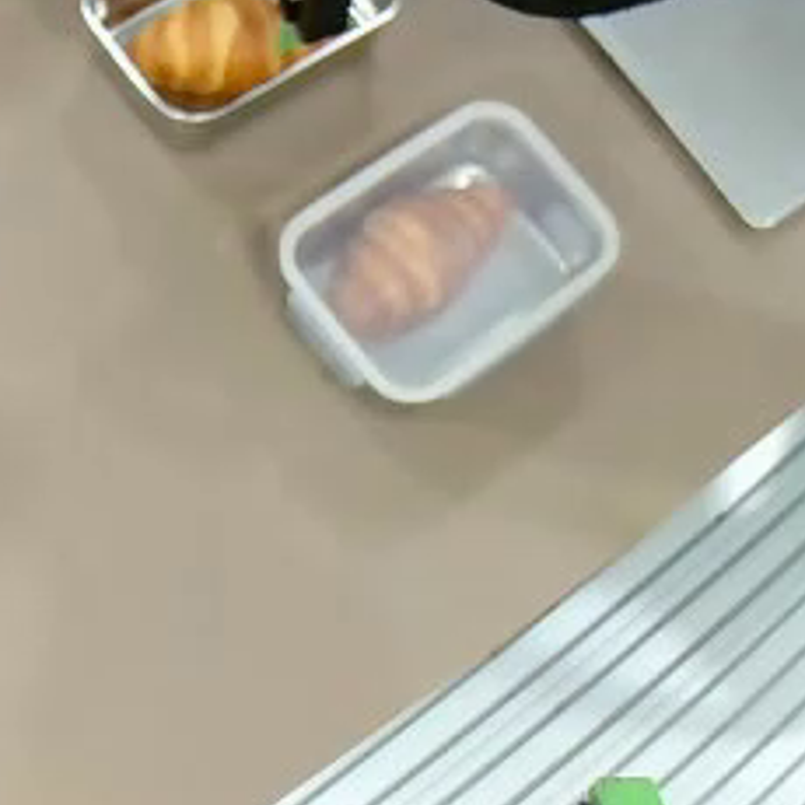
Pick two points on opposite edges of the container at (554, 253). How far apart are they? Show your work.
Actual span ≈ 14.1 cm
Opposite edges: (379, 158), (509, 353)
Span in the image = √((509 - 379)² + (353 - 158)²) = 234 px
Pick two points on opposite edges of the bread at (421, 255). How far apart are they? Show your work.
Actual span ≈ 7.3 cm
Opposite edges: (375, 209), (459, 293)
Span in the image = √((459 - 375)² + (293 - 209)²) = 119 px
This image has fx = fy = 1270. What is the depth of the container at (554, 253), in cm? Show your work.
Depth = focal length × actual span / span in the image = 1270 × 14.1 / 234 = 76.5 cm
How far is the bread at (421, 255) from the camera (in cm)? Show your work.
Depth = focal length × actual span / span in the image = 1270 × 7.3 / 119 = 77.9 cm
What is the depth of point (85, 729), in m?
0.696
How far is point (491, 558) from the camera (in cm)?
73.8
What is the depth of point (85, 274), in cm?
76.0
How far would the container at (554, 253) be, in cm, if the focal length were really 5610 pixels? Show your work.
Depth = focal length × actual span / span in the image = 5610 × 14.1 / 234 = 338.0 cm
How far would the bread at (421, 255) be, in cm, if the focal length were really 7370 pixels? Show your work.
Depth = focal length × actual span / span in the image = 7370 × 7.3 / 119 = 452.1 cm
